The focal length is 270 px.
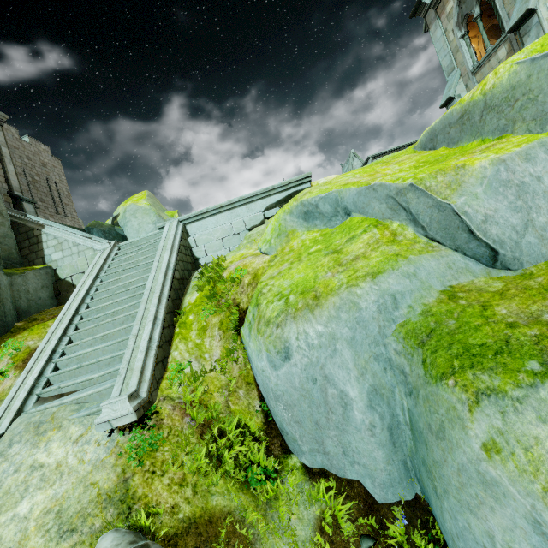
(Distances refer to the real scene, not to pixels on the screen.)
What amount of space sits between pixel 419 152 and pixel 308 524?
907 cm

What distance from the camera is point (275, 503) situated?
4031mm

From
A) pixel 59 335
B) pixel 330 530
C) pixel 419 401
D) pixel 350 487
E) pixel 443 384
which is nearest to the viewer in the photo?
pixel 443 384

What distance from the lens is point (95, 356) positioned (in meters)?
6.25

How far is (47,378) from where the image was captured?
5977mm

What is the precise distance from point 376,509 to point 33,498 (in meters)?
4.82

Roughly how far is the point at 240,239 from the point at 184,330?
4386 millimetres

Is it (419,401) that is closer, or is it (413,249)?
(419,401)

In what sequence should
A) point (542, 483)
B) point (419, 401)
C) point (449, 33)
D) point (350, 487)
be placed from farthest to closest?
point (449, 33) → point (350, 487) → point (419, 401) → point (542, 483)

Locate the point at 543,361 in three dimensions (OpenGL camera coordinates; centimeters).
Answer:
(268, -87, -272)

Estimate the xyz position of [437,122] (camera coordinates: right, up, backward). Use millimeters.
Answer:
(4290, 3975, -7207)

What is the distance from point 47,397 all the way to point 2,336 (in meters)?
3.05

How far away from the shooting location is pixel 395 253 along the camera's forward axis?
4.44 metres

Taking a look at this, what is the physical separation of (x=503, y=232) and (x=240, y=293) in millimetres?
5150

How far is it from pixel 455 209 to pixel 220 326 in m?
5.14

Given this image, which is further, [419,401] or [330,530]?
[330,530]

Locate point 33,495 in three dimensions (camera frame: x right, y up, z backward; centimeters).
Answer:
(-343, -316, -391)

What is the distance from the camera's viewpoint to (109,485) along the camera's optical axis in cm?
394

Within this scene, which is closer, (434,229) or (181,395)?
(434,229)

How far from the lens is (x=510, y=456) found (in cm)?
240

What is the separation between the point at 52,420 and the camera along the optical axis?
16.3ft

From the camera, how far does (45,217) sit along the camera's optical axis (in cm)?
2353

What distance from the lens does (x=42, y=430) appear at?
190 inches
